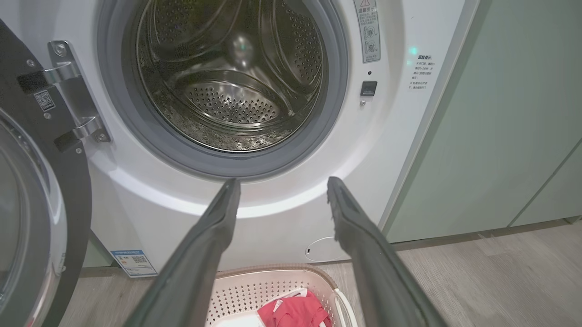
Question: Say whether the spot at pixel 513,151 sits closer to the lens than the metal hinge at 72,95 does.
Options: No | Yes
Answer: No

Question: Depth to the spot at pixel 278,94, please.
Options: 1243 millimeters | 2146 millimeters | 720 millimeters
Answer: 720 millimeters

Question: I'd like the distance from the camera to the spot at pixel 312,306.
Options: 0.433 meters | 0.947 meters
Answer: 0.433 meters

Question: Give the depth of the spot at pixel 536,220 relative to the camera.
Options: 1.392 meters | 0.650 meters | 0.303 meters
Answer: 0.650 meters

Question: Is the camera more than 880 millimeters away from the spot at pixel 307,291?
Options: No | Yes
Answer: No

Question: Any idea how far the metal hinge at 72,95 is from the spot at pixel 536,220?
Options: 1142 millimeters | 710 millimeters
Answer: 1142 millimeters

